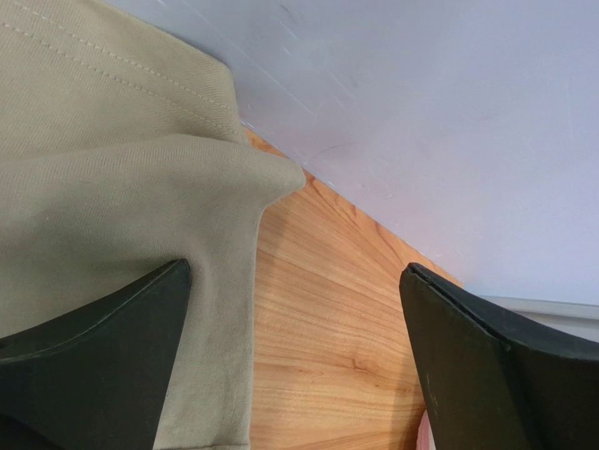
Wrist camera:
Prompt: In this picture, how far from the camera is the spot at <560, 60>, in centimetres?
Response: 10.6

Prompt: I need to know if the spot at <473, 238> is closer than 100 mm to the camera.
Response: no

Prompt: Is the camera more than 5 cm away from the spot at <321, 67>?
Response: yes

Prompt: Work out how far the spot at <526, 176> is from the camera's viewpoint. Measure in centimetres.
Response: 16.7

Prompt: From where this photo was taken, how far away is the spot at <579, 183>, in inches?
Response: 6.4

